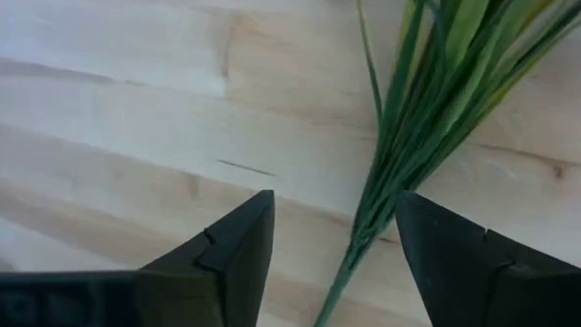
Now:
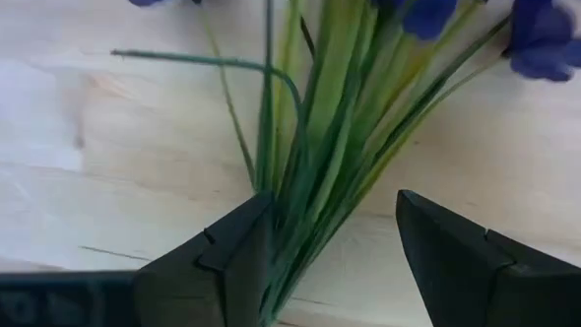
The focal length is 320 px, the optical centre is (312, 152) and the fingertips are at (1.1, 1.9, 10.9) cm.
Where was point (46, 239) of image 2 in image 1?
[191, 152]
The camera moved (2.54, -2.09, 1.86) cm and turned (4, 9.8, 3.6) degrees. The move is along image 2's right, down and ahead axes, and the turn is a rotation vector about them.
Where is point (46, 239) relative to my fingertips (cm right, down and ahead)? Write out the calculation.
In image 1: (191, 152)
Lens distortion: small
Corrected for the turn = (191, 152) rotated by (-4, -9.8, -3.6) degrees = (124, 185)
Disparity in x = 124 − 46 = 78 px
Pixels from centre = 124 − 312 = -188 px
Depth = (focal length × move right − pixels from centre × move ahead) / disparity = (320 × 2.54 − (-188) × 1.86) / 78 = (812.8 − (-349.68)) / 78 = 1162.48 / 78 = 14.9 cm
Right of the camera ≈ -12.6 cm
Down from the camera ≈ 4.1 cm
From the fingertips = (right, down, depth) − fingertips = (-12.6, 4.1, 14.9) − (1.1, 1.9, 10.9) = (-13.7, 2.2, 4.0) cm
If I closed now, would that point be between the fingertips? no
